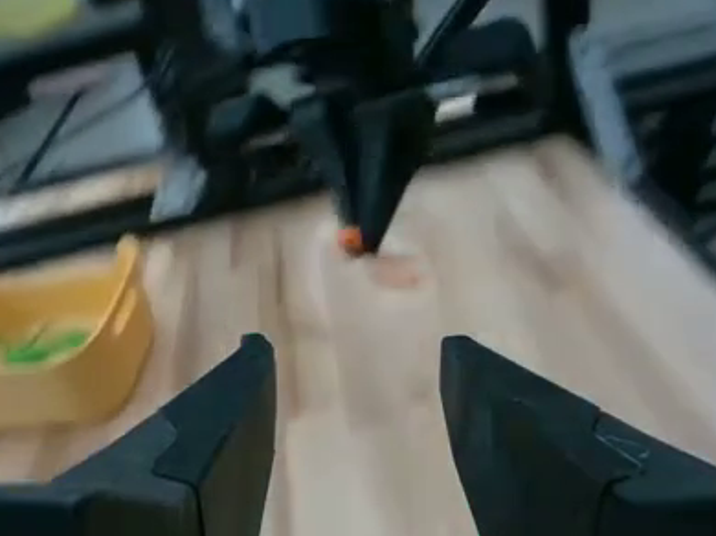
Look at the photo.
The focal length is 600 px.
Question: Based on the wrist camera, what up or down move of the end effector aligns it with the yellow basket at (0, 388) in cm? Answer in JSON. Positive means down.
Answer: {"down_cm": 17.0}

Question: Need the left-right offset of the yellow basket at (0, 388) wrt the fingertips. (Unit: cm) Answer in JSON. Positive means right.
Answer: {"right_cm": -22.3}

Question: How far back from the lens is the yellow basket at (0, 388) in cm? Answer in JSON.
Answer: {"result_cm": 41.0}

